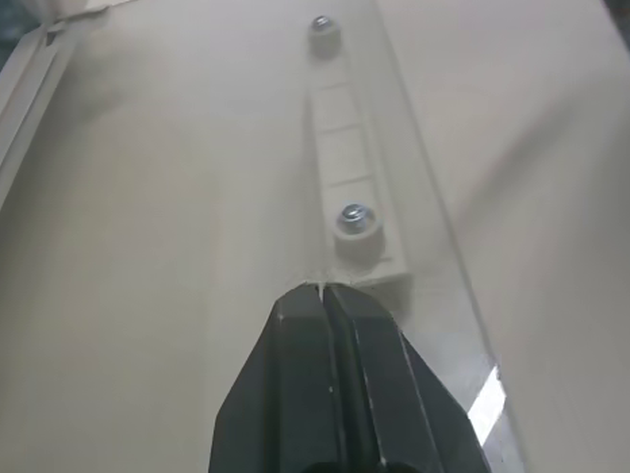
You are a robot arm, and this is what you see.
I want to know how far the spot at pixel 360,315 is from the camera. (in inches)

3.0

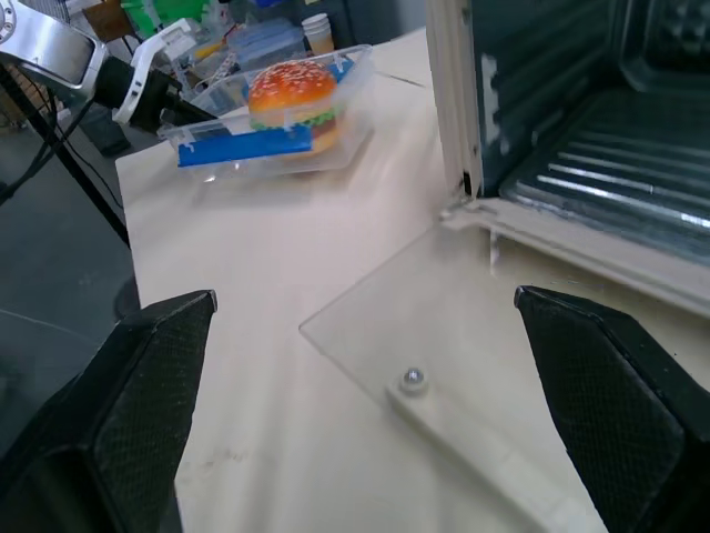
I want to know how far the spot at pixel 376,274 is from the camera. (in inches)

11.7

